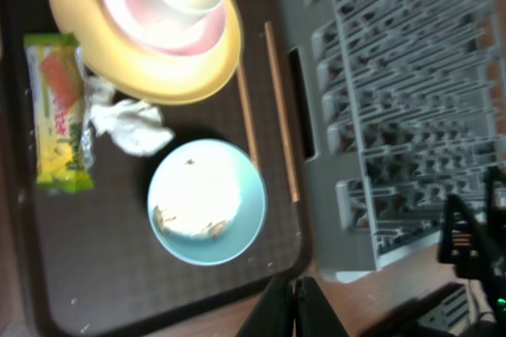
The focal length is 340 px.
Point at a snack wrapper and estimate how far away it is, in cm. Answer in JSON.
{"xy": [59, 108], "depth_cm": 28.5}
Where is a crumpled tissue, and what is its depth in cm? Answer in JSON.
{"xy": [130, 126], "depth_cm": 30.4}
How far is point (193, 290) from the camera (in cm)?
34.5
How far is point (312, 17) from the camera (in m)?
0.408
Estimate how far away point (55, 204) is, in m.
0.282
